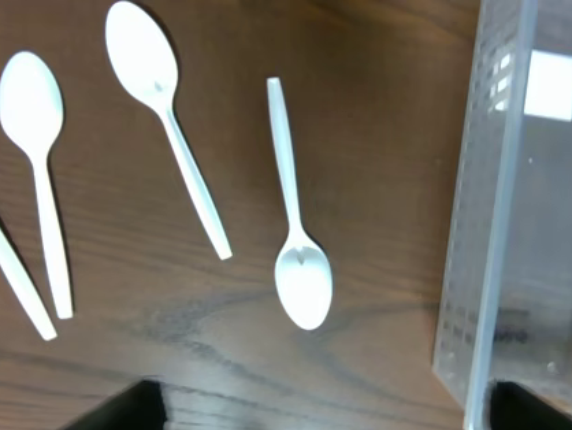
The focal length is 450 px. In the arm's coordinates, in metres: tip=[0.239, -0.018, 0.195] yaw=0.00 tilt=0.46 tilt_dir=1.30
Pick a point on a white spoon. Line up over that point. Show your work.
White spoon: pixel (305, 286)
Where the gripper would land: (280, 292)
Gap right in the image: about 0.017 m
Gap up in the image: about 0.004 m
Image right, in the arm's axes = (cos(yaw), sin(yaw)) = (cos(0.00), sin(0.00)) = (1.000, 0.000)
Image up, in the arm's axes = (-sin(yaw), cos(yaw)) = (0.000, 1.000)
Move = gap right * image right + gap up * image up = 0.017 * (1.000, 0.000) + 0.004 * (0.000, 1.000) = (0.017, 0.004) m
Target = tip + move = (0.239, -0.018) + (0.017, 0.004) = (0.256, -0.014) m
Distance to move = sqrt(0.017^2 + 0.004^2) = 0.017 m
Lined up to begin with (within 0.02 m)? 0.017 < 0.02, so yes
